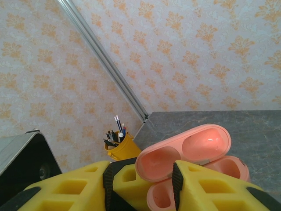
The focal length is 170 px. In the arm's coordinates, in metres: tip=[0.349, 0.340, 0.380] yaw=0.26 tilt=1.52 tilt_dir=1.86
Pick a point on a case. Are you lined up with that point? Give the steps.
Case: at (184, 151)
Going straight down, the gripper lands at: (164, 194)
Gap right in the image ≈ 0.022 m
Gap up in the image ≈ 0.015 m
Image right, in the arm's axes = (cos(yaw), sin(yaw)) = (cos(0.26), sin(0.26)) = (0.966, 0.257)
Image up, in the arm's axes = (-sin(yaw), cos(yaw)) = (-0.257, 0.966)
Move = gap right · image right + gap up · image up = 0.022 · (0.966, 0.257) + 0.015 · (-0.257, 0.966) = (0.017, 0.020) m
Target = tip + move = (0.349, 0.340) + (0.017, 0.020) = (0.366, 0.360) m
Length of the move = √(0.017² + 0.020²) = 0.026 m
Lined up (within 0.02 m)? 0.026 ≥ 0.02, so no
